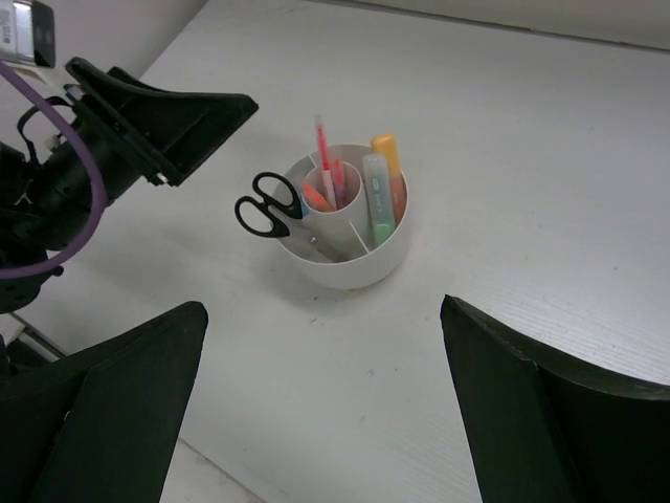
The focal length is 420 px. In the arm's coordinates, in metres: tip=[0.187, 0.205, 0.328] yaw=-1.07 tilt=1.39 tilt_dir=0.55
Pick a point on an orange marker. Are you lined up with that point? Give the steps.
Orange marker: at (317, 201)
Going straight down, the gripper lands at: (402, 421)
Error right in the picture: about -0.058 m
Error up in the picture: about 0.196 m
Picture right, in the arm's axes = (cos(yaw), sin(yaw)) = (cos(-1.07), sin(-1.07)) = (0.480, -0.877)
Picture up, in the arm's axes = (-sin(yaw), cos(yaw)) = (0.877, 0.480)
Move = error right * picture right + error up * picture up = -0.058 * (0.480, -0.877) + 0.196 * (0.877, 0.480) = (0.144, 0.145) m
Target = tip + move = (0.187, 0.205) + (0.144, 0.145) = (0.331, 0.350) m
Length of the move = sqrt(0.144^2 + 0.145^2) = 0.204 m
Lined up (within 0.02 m)? 0.204 >= 0.02, so no
